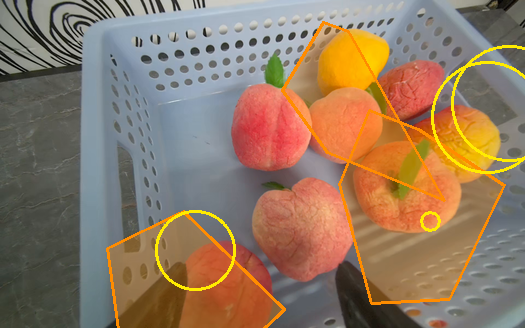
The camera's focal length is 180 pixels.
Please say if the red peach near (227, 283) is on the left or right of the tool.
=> Left
